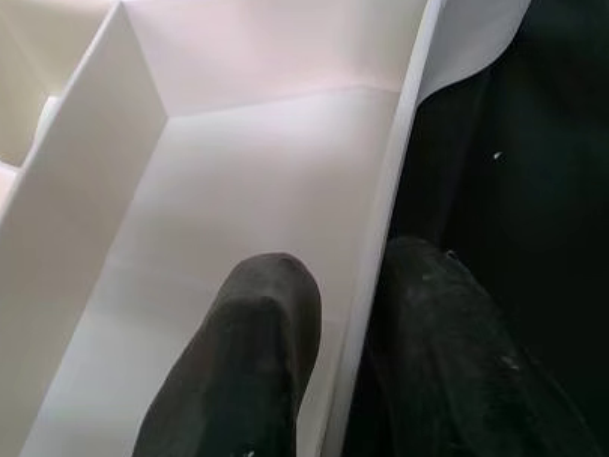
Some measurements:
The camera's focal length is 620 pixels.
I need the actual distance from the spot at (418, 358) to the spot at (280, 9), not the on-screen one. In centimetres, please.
Approximately 9.2 centimetres.
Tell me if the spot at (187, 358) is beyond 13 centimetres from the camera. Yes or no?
No.
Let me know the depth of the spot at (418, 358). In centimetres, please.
Approximately 7.0 centimetres.
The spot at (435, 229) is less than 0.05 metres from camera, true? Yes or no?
No.
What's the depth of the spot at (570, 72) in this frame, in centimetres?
Approximately 14.5 centimetres.
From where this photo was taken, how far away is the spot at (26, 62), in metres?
Approximately 0.154 metres.
